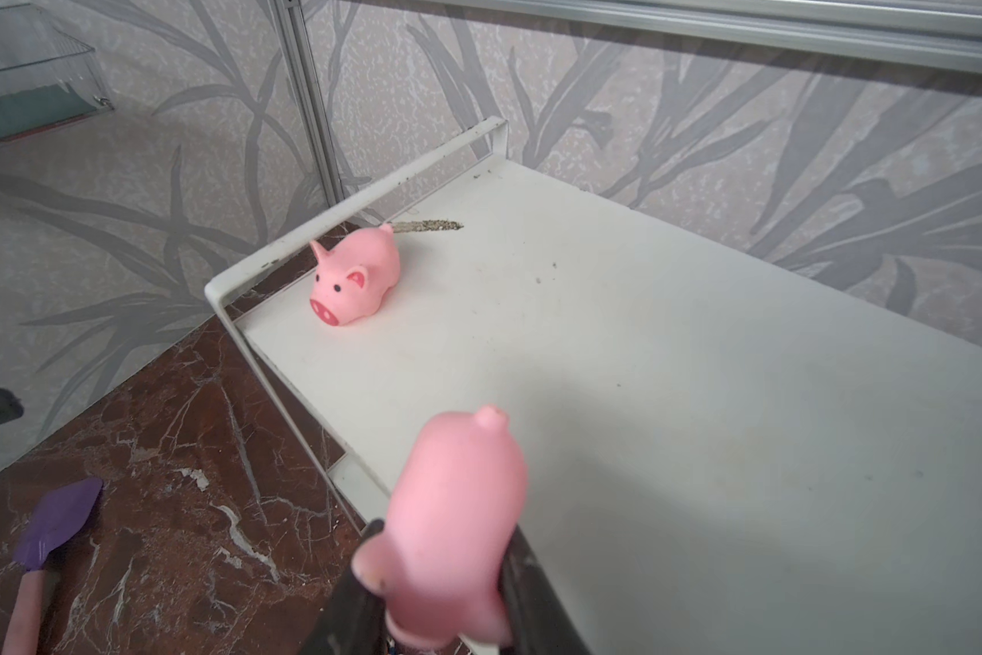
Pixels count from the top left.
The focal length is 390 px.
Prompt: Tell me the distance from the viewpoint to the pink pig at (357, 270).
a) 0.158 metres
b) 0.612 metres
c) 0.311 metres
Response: a

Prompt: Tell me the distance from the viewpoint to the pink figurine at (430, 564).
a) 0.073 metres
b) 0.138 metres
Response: a

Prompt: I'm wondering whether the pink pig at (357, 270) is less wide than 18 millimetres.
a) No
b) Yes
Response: a

